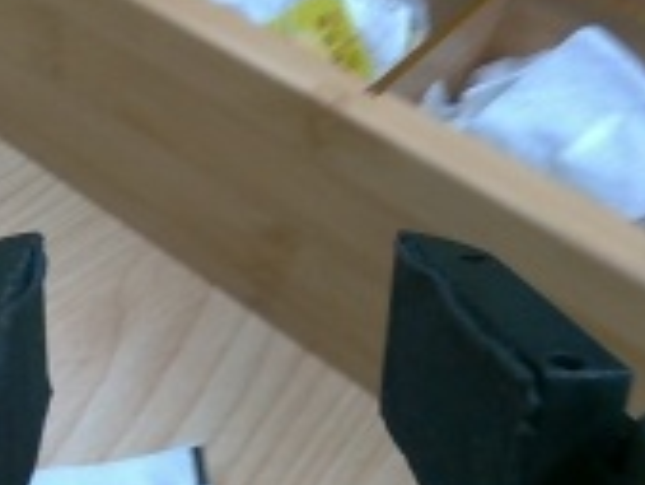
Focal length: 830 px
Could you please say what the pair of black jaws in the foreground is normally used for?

Gripping and picking up objects

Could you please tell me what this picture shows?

A wooden box with a divider sits on a wood-grain surface, holding crumpled white items and something with yellow on it.

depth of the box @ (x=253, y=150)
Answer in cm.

19.2 cm

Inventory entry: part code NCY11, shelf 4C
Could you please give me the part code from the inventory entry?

NCY11

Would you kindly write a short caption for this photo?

A close view of a divided wooden box with white contents on a wooden surface.

